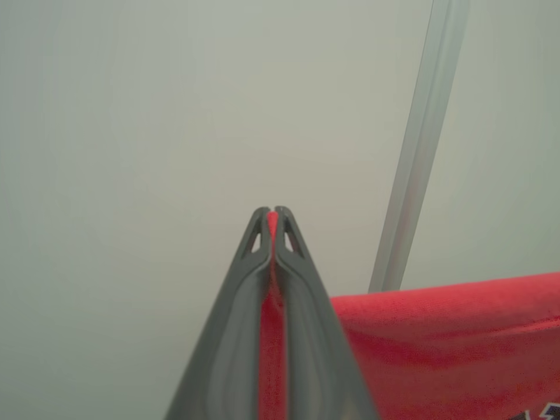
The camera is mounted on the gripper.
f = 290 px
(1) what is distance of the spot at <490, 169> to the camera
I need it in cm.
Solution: 51.7 centimetres
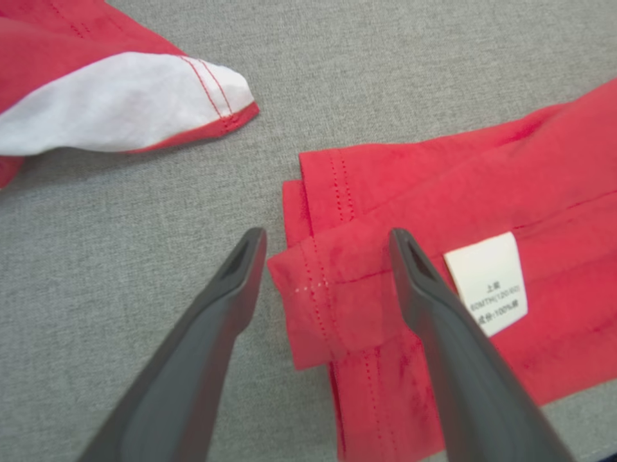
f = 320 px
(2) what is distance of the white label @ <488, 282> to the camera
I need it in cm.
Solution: 10.8 centimetres
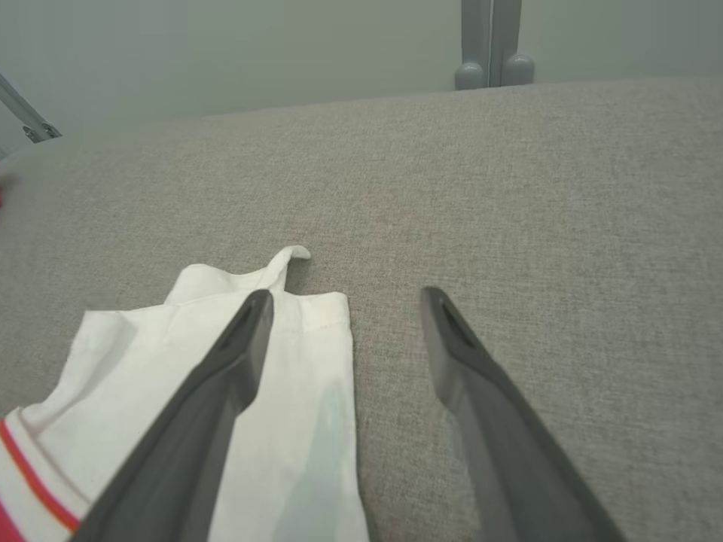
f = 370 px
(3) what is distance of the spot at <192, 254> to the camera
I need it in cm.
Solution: 22.9 centimetres
